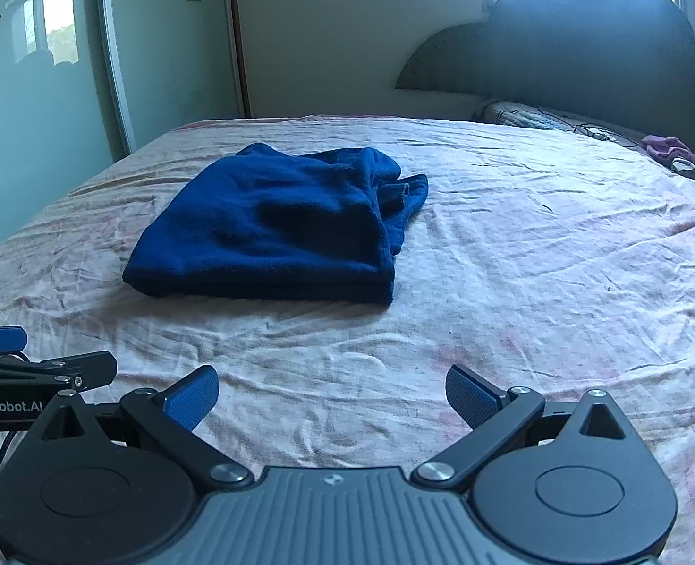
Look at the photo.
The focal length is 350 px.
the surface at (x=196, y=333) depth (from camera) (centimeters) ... 21.6
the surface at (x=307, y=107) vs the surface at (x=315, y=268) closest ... surface at (x=315, y=268)
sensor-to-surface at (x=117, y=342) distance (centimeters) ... 21.0
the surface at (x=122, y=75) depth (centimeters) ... 78.1
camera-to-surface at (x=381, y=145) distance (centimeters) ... 52.1
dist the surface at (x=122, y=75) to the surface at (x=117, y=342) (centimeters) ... 103.4
